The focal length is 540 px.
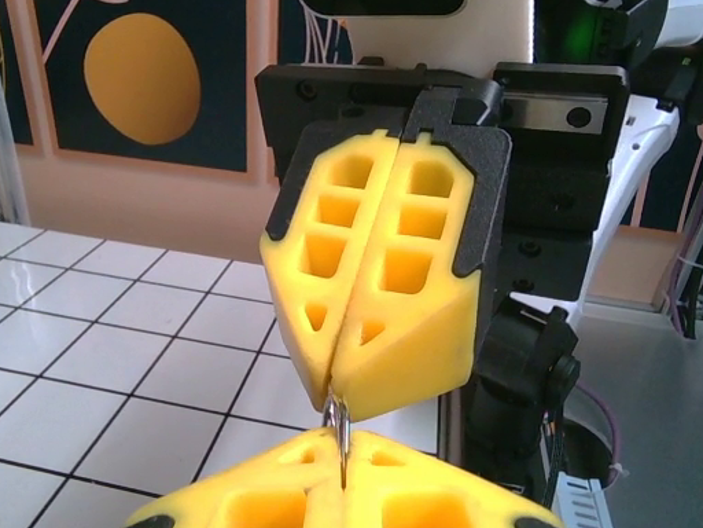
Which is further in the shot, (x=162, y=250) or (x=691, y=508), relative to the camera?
(x=162, y=250)

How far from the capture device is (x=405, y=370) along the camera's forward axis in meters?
0.113

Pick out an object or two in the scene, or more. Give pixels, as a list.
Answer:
- keyring [341,439]

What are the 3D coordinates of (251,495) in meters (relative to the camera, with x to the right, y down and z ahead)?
(-0.013, 0.031, 0.072)

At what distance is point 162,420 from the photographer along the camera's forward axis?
49.9 centimetres

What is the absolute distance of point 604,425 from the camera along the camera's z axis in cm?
54.6

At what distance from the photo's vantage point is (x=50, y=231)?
0.804 meters

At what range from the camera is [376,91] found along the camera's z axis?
0.150 metres

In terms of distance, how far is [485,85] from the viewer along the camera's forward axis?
0.462 feet

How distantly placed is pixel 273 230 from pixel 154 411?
1.449 ft

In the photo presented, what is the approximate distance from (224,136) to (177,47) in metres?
0.132

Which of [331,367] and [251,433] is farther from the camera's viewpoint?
[251,433]

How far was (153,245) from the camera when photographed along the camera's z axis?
85.8cm

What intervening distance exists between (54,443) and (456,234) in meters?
0.475

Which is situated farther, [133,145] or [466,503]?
[133,145]

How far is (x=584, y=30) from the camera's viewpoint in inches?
8.97

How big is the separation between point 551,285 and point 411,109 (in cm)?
7.2

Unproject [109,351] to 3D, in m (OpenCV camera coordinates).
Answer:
(-0.262, 0.094, 0.577)
